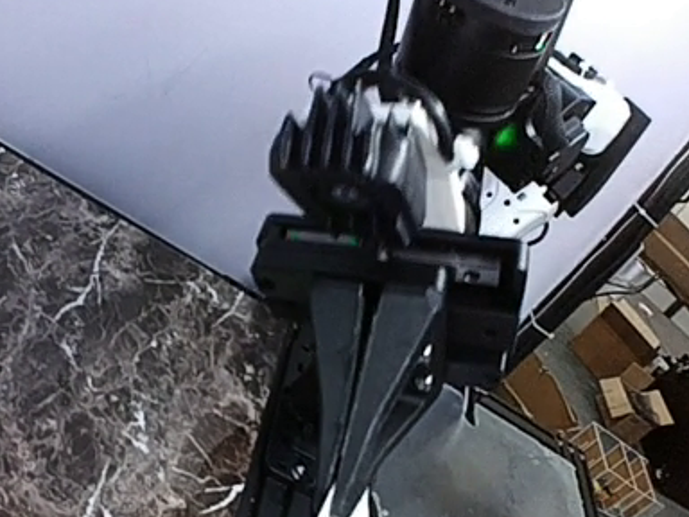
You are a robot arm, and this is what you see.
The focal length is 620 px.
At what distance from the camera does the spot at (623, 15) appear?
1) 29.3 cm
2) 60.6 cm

2)

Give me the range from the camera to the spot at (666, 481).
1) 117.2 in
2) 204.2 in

1)

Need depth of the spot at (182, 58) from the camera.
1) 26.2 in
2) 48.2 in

1)

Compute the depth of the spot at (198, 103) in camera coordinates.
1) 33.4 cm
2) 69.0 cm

2)

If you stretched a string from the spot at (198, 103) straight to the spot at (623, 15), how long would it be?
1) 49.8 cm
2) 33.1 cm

1)

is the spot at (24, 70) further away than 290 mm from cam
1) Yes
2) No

1)

